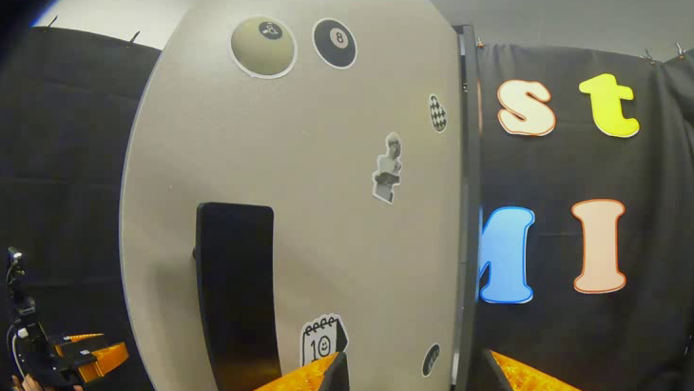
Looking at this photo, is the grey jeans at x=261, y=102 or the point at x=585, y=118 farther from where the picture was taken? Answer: Not in the image.
Locate a door and estimate the distance from the camera (inches). Answer: x=333, y=242, 7.8 inches
